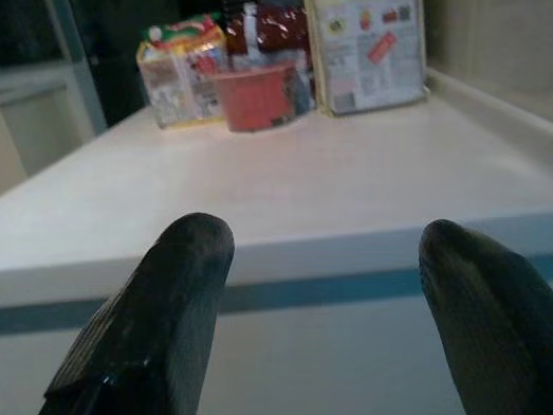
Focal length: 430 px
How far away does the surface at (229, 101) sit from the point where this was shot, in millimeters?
596 mm
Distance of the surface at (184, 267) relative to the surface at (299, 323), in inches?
11.4 in
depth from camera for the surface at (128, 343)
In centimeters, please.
6.1 cm
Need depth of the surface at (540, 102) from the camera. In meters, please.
0.343 m
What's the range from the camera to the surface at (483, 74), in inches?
17.7 in
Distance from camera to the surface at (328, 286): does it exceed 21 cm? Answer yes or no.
yes
